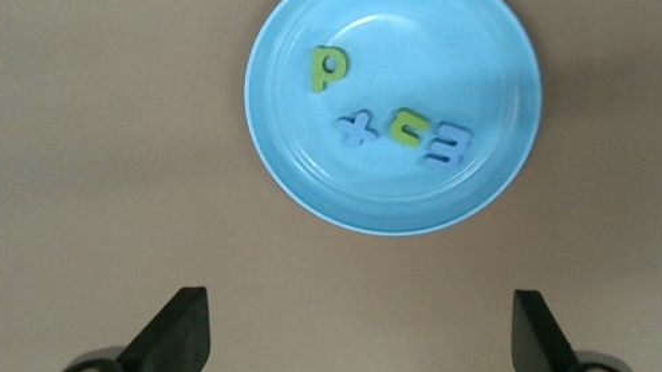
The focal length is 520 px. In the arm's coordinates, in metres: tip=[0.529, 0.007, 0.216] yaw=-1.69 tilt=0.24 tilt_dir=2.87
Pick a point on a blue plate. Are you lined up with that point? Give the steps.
Blue plate: at (393, 74)
Going straight down, the gripper lands at: (389, 111)
Offset right in the picture ≈ 0.004 m
Offset up in the picture ≈ 0.027 m
Picture right, in the arm's axes = (cos(yaw), sin(yaw)) = (cos(-1.69), sin(-1.69)) = (-0.119, -0.993)
Picture up, in the arm's axes = (-sin(yaw), cos(yaw)) = (0.993, -0.119)
Move = offset right · picture right + offset up · picture up = 0.004 · (-0.119, -0.993) + 0.027 · (0.993, -0.119) = (0.026, -0.007) m
Target = tip + move = (0.529, 0.007) + (0.026, -0.007) = (0.555, 0.000) m
Distance to move = √(0.026² + (-0.007)²) = 0.027 m
Lined up (within 0.02 m)? 0.027 ≥ 0.02, so no
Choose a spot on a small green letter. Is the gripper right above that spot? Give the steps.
Small green letter: at (327, 58)
Going straight down, the gripper lands at: (389, 111)
Offset right in the picture ≈ -0.042 m
Offset up in the picture ≈ 0.039 m
Picture right, in the arm's axes = (cos(yaw), sin(yaw)) = (cos(-1.69), sin(-1.69)) = (-0.119, -0.993)
Picture up, in the arm's axes = (-sin(yaw), cos(yaw)) = (0.993, -0.119)
Move = offset right · picture right + offset up · picture up = -0.042 · (-0.119, -0.993) + 0.039 · (0.993, -0.119) = (0.044, 0.037) m
Target = tip + move = (0.529, 0.007) + (0.044, 0.037) = (0.573, 0.044) m
Distance to move = √(0.044² + 0.037²) = 0.057 m
Lined up (within 0.02 m)? 0.057 ≥ 0.02, so no
